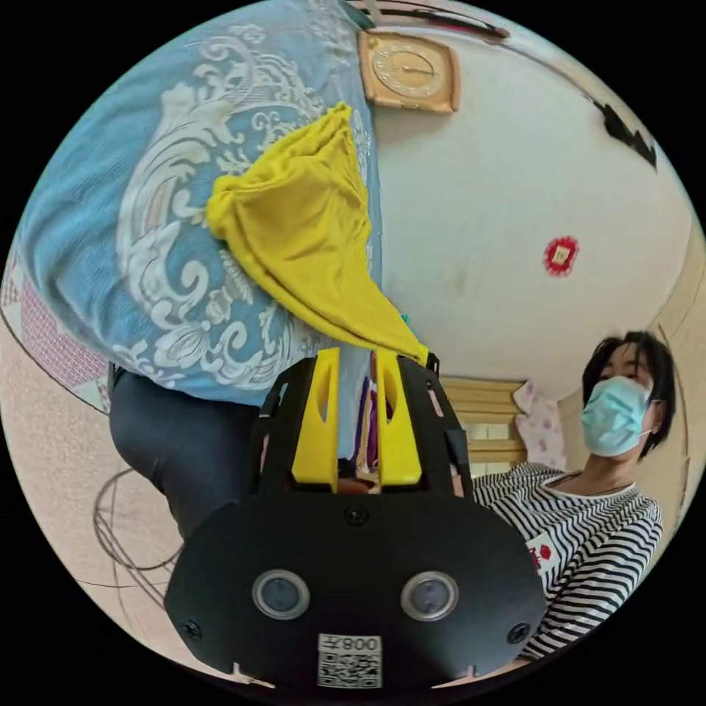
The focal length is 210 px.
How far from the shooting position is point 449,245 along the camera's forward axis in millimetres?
1101

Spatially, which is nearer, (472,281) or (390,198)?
(390,198)

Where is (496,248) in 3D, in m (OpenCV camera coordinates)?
(0.885, -0.685, 1.020)

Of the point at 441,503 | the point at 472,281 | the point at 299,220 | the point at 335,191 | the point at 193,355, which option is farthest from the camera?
the point at 472,281

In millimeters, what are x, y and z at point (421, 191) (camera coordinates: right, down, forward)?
(351, -886, 859)

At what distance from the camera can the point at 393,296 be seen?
5.102 ft

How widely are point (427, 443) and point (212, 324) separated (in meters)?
0.15

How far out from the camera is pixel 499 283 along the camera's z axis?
1216mm

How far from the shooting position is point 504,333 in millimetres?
1604

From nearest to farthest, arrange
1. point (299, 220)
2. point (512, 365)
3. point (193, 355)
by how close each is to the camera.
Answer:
1. point (193, 355)
2. point (299, 220)
3. point (512, 365)

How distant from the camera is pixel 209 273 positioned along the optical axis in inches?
4.39

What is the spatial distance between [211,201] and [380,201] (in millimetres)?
1171

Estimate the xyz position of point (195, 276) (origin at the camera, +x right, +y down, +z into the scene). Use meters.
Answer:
(-0.102, -0.051, 0.102)

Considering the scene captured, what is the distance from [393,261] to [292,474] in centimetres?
143.1

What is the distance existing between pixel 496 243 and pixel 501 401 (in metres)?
1.89

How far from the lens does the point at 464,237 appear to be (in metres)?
1.02

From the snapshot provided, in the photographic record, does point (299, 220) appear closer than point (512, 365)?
Yes

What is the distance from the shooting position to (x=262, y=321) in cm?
18.0

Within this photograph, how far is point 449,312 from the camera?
5.141 feet

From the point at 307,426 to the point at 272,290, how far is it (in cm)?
13.1

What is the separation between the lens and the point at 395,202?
945 mm

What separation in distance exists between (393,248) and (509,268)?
0.81 m

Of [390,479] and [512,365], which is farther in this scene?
[512,365]
